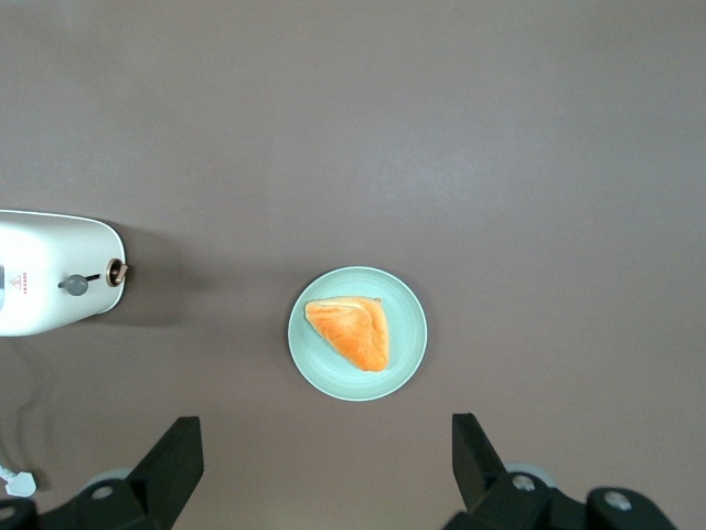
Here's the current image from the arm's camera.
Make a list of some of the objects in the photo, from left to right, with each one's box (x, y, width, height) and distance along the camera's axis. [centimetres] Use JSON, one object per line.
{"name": "white toaster", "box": [0, 210, 127, 127], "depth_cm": 46.8}
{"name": "light green plate", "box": [288, 266, 139, 135], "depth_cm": 62.7}
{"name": "orange pastry", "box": [306, 297, 83, 75], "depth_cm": 58.8}

